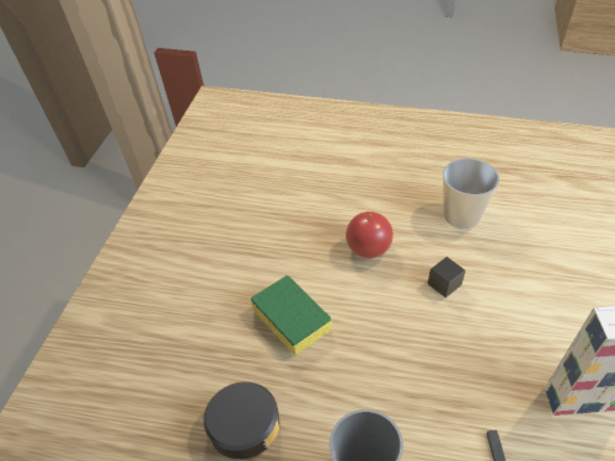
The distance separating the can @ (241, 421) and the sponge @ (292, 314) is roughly 15.9 cm.
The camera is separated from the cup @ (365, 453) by 57.8 cm.
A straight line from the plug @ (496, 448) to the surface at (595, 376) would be 13.9 cm long.
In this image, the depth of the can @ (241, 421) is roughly 60.0 cm.
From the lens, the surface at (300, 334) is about 68.2 cm away.
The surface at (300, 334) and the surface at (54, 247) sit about 163.8 cm from each other.
